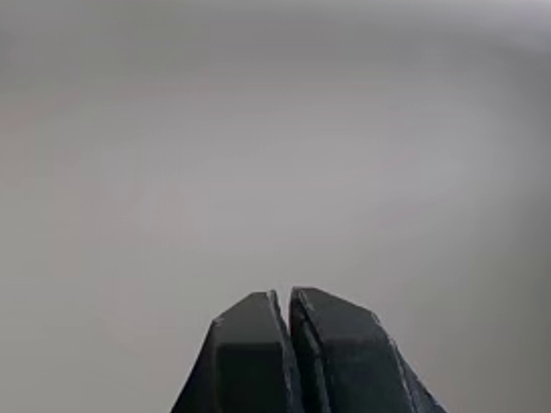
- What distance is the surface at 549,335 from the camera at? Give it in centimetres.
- 17.2 centimeters
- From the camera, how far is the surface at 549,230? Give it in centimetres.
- 20.5 centimeters
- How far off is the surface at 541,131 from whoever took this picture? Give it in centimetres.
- 24.8 centimeters
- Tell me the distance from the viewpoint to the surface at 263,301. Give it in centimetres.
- 9.5 centimeters
